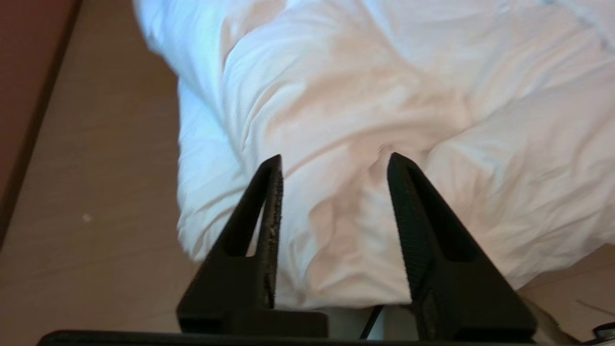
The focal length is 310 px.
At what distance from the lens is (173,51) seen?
493 millimetres

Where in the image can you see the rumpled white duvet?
[385,95]

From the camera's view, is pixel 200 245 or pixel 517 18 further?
pixel 517 18

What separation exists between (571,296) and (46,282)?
1537 millimetres

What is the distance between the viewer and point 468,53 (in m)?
0.552

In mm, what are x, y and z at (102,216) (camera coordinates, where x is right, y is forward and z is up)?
(-673, 1017, -130)

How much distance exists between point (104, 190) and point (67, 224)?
150mm

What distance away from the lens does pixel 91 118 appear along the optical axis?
1261mm

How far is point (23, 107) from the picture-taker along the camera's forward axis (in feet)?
3.927

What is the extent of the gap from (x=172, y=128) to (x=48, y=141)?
18.04 inches

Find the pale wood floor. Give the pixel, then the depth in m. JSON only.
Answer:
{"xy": [95, 192], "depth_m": 1.069}

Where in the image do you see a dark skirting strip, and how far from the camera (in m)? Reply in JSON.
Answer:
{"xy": [28, 129], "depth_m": 1.183}

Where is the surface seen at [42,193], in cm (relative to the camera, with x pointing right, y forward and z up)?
(-90.6, 105.6, -5.7)

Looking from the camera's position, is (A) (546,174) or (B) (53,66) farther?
(B) (53,66)

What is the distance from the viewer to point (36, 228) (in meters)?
0.985

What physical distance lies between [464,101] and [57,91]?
1.602 meters

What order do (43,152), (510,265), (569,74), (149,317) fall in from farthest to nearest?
(43,152) > (149,317) > (569,74) > (510,265)

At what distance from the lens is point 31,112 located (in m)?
1.223

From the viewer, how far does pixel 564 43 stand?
55.8cm

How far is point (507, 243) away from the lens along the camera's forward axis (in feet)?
1.215
